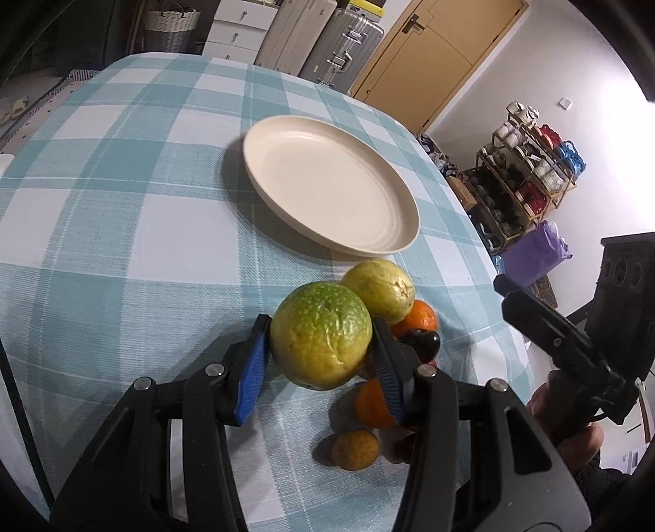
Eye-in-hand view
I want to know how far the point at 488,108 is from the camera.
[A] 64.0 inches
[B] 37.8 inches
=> A
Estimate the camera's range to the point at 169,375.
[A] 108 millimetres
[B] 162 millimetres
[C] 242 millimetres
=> A
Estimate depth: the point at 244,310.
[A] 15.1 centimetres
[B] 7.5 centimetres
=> A
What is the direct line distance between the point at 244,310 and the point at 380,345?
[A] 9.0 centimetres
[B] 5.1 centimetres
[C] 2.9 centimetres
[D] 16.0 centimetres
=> A
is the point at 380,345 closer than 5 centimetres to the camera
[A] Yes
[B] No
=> B
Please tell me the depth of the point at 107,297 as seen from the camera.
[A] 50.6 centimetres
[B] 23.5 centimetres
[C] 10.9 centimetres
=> C
